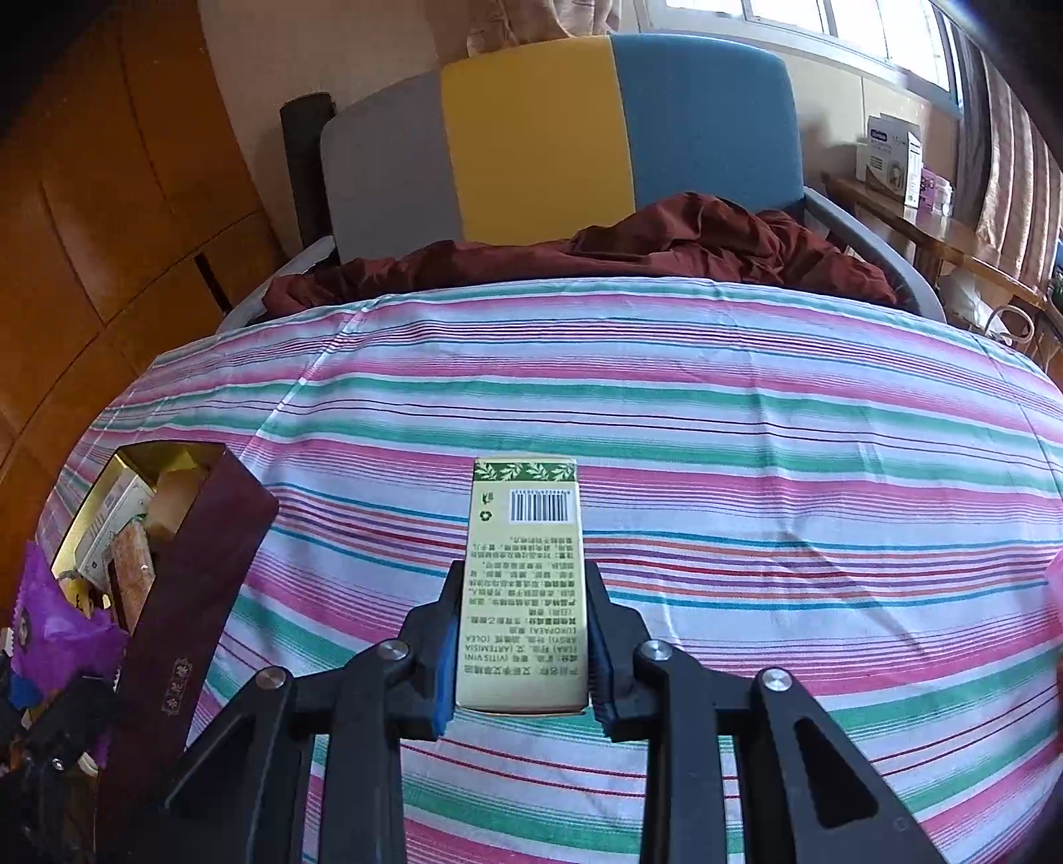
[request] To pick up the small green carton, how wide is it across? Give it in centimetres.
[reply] 3.0 cm
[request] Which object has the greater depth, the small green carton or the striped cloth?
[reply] The striped cloth
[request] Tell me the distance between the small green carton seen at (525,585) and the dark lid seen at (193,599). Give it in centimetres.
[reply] 18.5 cm
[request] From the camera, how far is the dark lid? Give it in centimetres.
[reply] 15.2 cm
